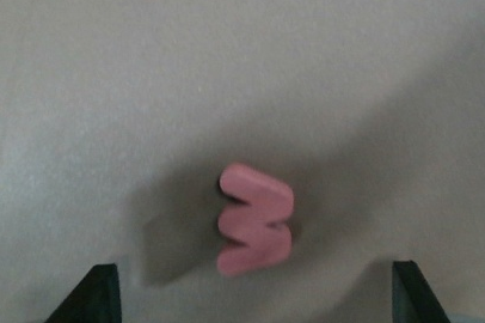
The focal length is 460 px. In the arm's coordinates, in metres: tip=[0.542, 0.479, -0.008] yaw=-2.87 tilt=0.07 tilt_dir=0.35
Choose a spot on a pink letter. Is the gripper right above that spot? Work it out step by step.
Pink letter: pixel (256, 219)
Going straight down, the gripper lands at: (256, 268)
Gap right in the picture ≈ 0.002 m
Gap up in the picture ≈ 0.022 m
Picture right, in the arm's axes = (cos(yaw), sin(yaw)) = (cos(-2.87), sin(-2.87)) = (-0.963, -0.268)
Picture up, in the arm's axes = (-sin(yaw), cos(yaw)) = (0.268, -0.963)
Move = gap right * picture right + gap up * picture up = 0.002 * (-0.963, -0.268) + 0.022 * (0.268, -0.963) = (0.004, -0.022) m
Goal = tip + move = (0.542, 0.479) + (0.004, -0.022) = (0.546, 0.457) m
Length of the move = sqrt(0.004^2 + (-0.022)^2) = 0.022 m
Lined up (within 0.02 m)? 0.022 >= 0.02, so no
